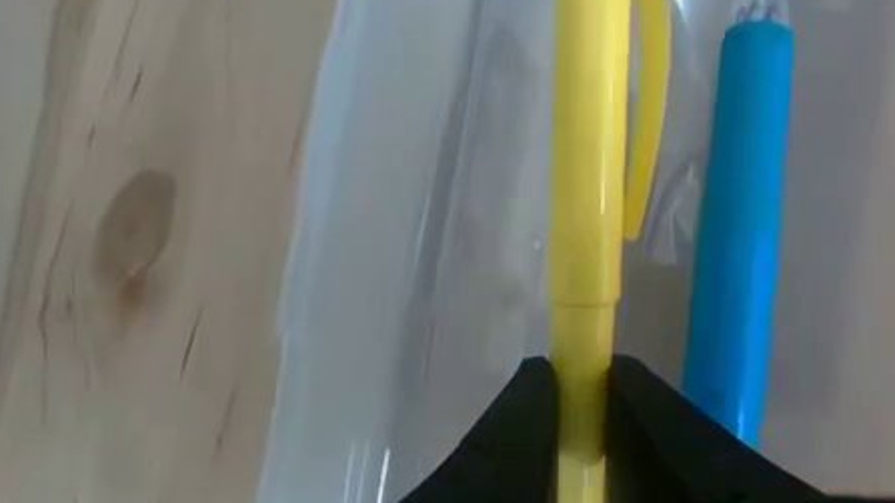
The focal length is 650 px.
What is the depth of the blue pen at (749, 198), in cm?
11.4
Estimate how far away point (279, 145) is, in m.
0.141
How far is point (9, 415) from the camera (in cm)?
14.3
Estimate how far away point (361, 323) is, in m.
0.134
